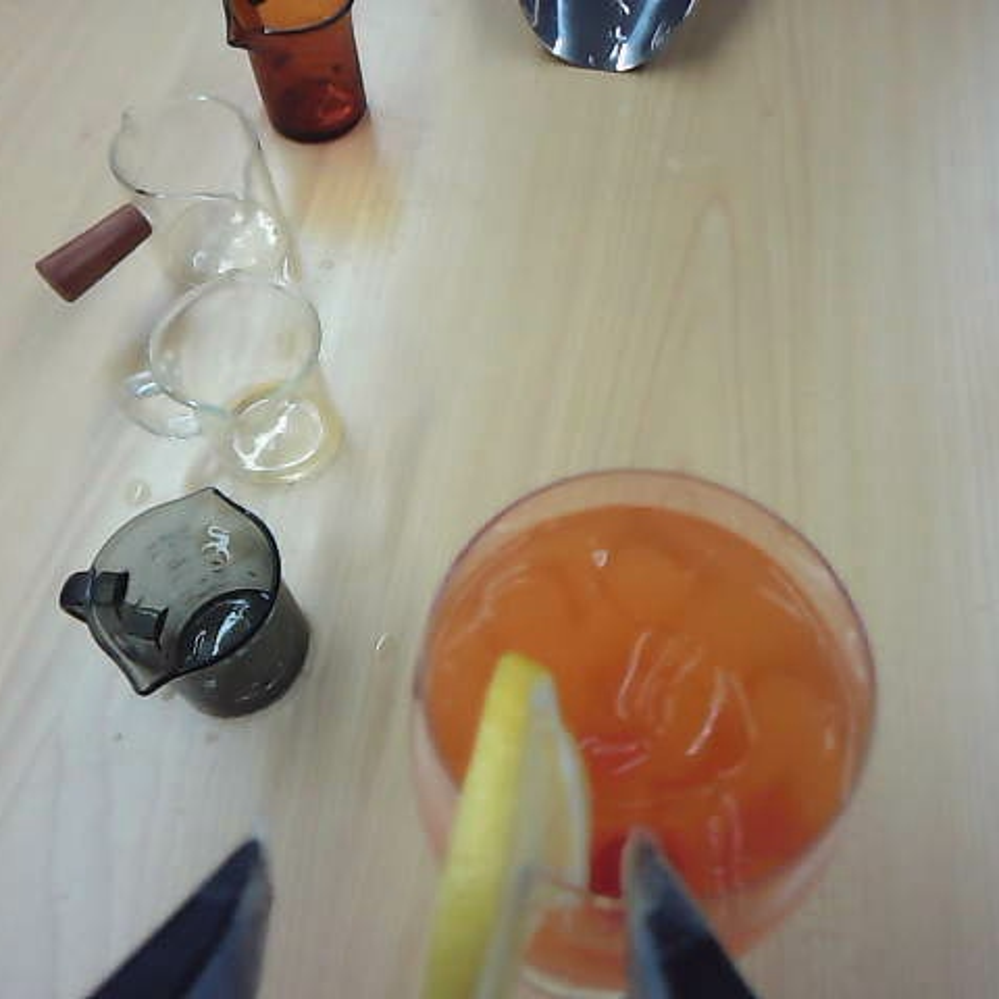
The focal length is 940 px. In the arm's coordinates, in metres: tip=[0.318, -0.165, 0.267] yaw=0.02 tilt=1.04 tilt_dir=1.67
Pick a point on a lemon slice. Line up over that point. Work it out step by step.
Lemon slice: pixel (521, 821)
Where the gripper would land: (443, 880)
Offset right in the picture ≈ 0.006 m
Offset up in the picture ≈ 0.008 m
Picture right, in the arm's axes = (cos(yaw), sin(yaw)) = (cos(0.02), sin(0.02)) = (1.000, 0.020)
Picture up, in the arm's axes = (-sin(yaw), cos(yaw)) = (-0.020, 1.000)
Move = offset right * picture right + offset up * picture up = 0.006 * (1.000, 0.020) + 0.008 * (-0.020, 1.000) = (0.006, 0.008) m
Goal = tip + move = (0.318, -0.165) + (0.006, 0.008) = (0.324, -0.157) m
Distance to move = sqrt(0.006^2 + 0.008^2) = 0.010 m
Lined up to begin with (within 0.02 m)? 0.010 < 0.02, so yes
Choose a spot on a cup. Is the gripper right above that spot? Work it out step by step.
Cup: pixel (234, 375)
Where the gripper would land: (443, 880)
Offset right in the picture ≈ -0.149 m
Offset up in the picture ≈ 0.232 m
Picture right, in the arm's axes = (cos(yaw), sin(yaw)) = (cos(0.02), sin(0.02)) = (1.000, 0.020)
Picture up, in the arm's axes = (-sin(yaw), cos(yaw)) = (-0.020, 1.000)
Move = offset right * picture right + offset up * picture up = -0.149 * (1.000, 0.020) + 0.232 * (-0.020, 1.000) = (-0.154, 0.229) m
Goal = tip + move = (0.318, -0.165) + (-0.154, 0.229) = (0.164, 0.064) m
Distance to move = sqrt((-0.154)^2 + 0.229^2) = 0.276 m
Lined up (within 0.02 m)? 0.276 >= 0.02, so no
